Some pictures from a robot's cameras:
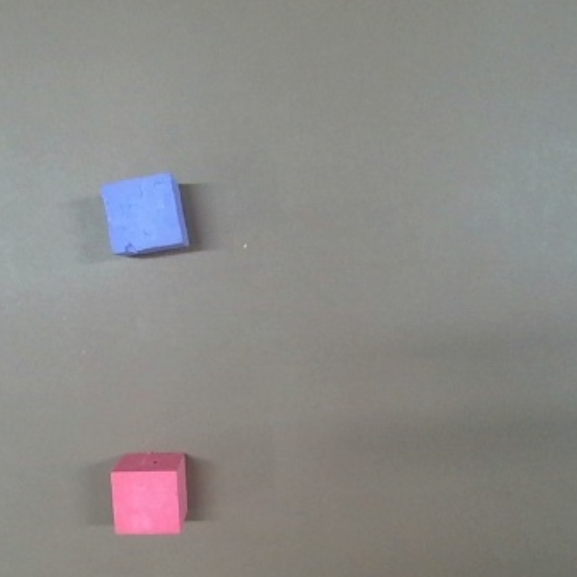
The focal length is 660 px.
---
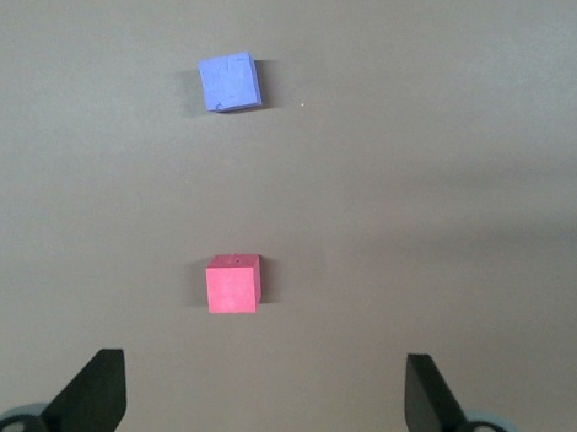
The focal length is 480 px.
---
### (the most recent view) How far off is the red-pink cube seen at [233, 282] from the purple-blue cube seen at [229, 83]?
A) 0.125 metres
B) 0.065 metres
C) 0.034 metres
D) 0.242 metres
D

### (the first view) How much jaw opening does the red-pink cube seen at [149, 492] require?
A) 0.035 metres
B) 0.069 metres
B

